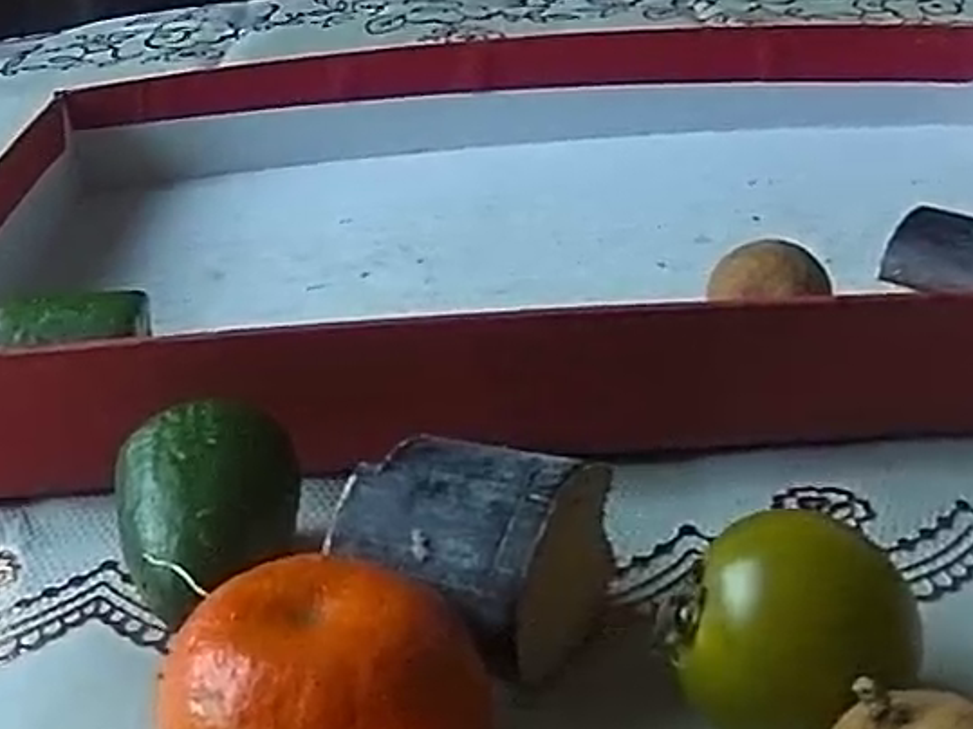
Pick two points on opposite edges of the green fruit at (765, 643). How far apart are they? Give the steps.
True size ≈ 3.4 cm
Edge pixels: (690, 699), (885, 556)
Apparent size = √((885 - 690)² + (699 - 556)²) = 242 px
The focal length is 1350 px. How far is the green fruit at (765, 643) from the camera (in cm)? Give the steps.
Depth = focal length · true size / apparent size = 1350 · 3.4 / 242 = 19.0 cm
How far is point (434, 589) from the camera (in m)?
0.193
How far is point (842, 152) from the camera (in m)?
0.384
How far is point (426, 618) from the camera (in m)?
0.176
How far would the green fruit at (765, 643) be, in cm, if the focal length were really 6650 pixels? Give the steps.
Depth = focal length · true size / apparent size = 6650 · 3.4 / 242 = 93.4 cm
